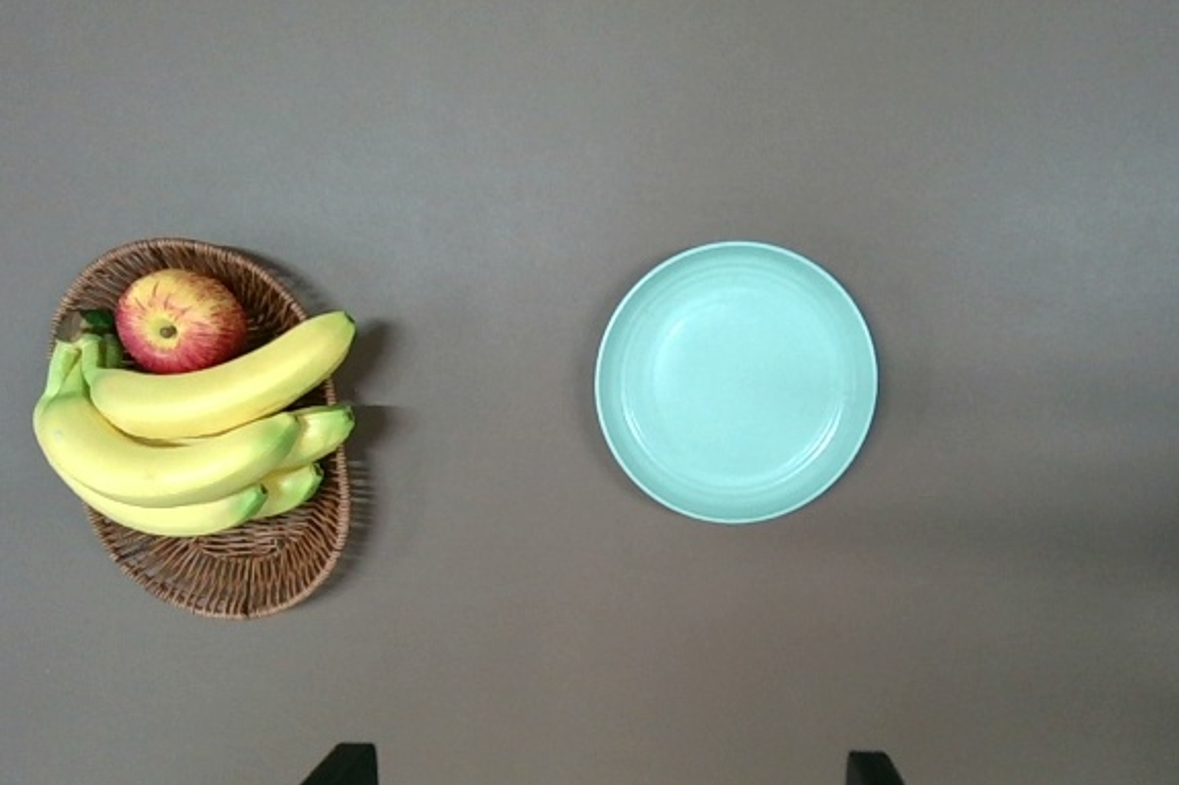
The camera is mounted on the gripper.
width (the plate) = 7.8 inches
